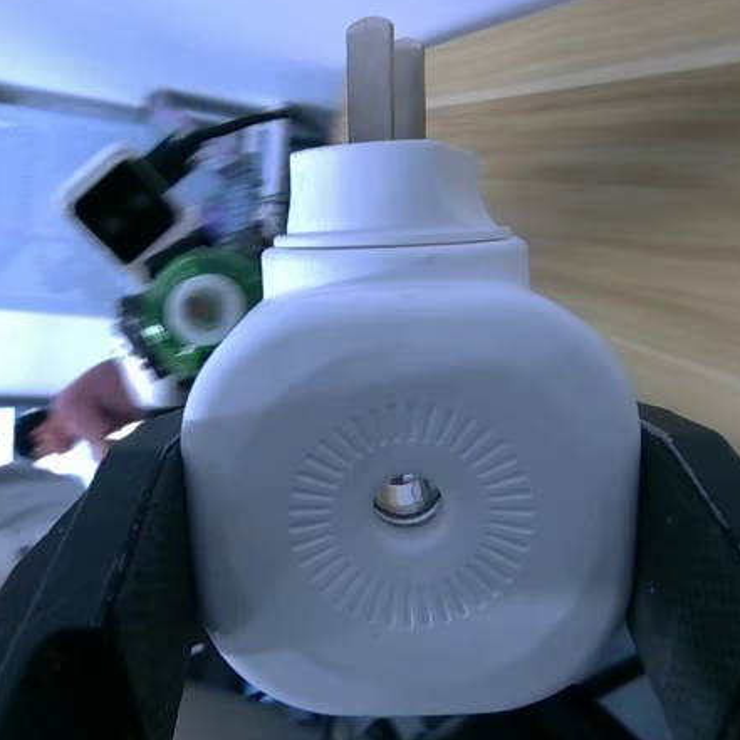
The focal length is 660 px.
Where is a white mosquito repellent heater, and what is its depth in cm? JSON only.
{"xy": [411, 435], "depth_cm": 7.7}
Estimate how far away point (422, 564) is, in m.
0.08
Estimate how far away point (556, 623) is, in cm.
8.1
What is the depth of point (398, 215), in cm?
8.0
